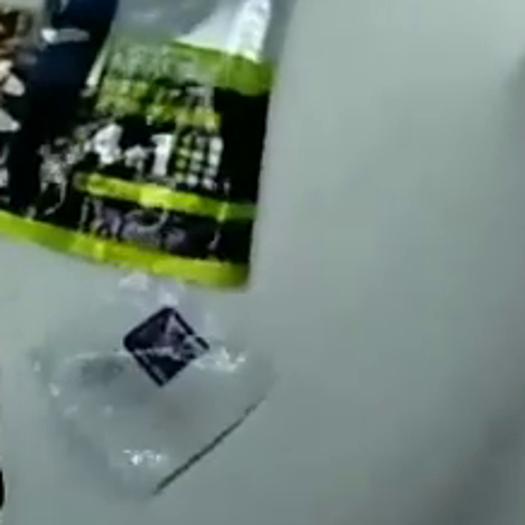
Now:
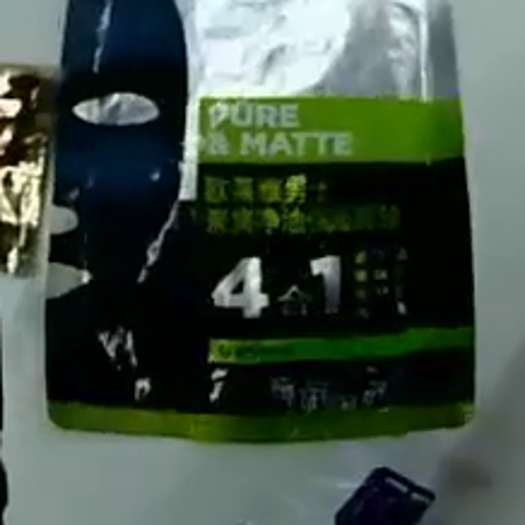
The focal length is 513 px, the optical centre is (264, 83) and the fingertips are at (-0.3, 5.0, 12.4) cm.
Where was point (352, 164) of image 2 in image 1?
[196, 84]
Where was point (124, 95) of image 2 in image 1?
[72, 28]
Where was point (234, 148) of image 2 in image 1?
[126, 63]
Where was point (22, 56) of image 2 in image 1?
[19, 1]
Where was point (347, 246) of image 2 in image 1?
[180, 132]
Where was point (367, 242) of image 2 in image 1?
[193, 131]
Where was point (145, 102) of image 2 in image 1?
[83, 32]
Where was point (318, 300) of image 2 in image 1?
[150, 159]
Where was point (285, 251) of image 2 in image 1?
[139, 126]
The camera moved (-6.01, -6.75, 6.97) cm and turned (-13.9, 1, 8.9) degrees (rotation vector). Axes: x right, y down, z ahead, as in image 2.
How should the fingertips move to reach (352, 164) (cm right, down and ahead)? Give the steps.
In image 1: (196, 84)
Lens distortion: small
With the camera's turn undone = (196, 84) rotated by (13.9, -1, -8.9) degrees = (176, -31)
Disparity in y = -31 − 164 = -195 px
Pixels from centre = -31 − 83 = -114 px
Depth = (focal length × move down − pixels from centre × move ahead) ÷ disparity = (513 × (-6.75) − (-114) × 6.97) ÷ (-195) = (-3462.75 − (-794.58)) ÷ (-195) = -2668.17 ÷ (-195) = 13.7 cm
Right of the camera = (x − centre x) × depth ÷ focal length = (352 − 264) × 13.7 ÷ 513 = 2.4 cm
Down from the camera = (y − centre y) × depth ÷ focal length = (164 − 83) × 13.7 ÷ 513 = 2.2 cm
Offset = (right, down, depth) − fingertips = (2.4, 2.2, 13.7) − (-0.3, 5.0, 12.4) = (2.7, -2.8, 1.3) cm
Would the fingertips close on that exact spot? no
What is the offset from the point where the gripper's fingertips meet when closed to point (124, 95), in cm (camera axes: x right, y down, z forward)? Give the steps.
In image 1: (72, 28)
Lens distortion: noticeable, but triangulation still works here
With the camera's turn undone = (72, 28) rotated by (13.9, -1, -8.9) degrees = (35, -70)
Disparity in y = -70 − 95 = -165 px
Pixels from centre = -70 − 83 = -153 px
Depth = (focal length × move down − pixels from centre × move ahead) ÷ disparity = (513 × (-6.75) − (-153) × 6.97) ÷ (-165) = (-3462.75 − (-1066.41)) ÷ (-165) = -2396.34 ÷ (-165) = 14.5 cm
Right of the camera = (x − centre x) × depth ÷ focal length = (124 − 264) × 14.5 ÷ 513 = -4.0 cm
Down from the camera = (y − centre y) × depth ÷ focal length = (95 − 83) × 14.5 ÷ 513 = 0.3 cm
Offset = (right, down, depth) − fingertips = (-4.0, 0.3, 14.5) − (-0.3, 5.0, 12.4) = (-3.7, -4.7, 2.1) cm
Would the fingertips close on that exact spot? no
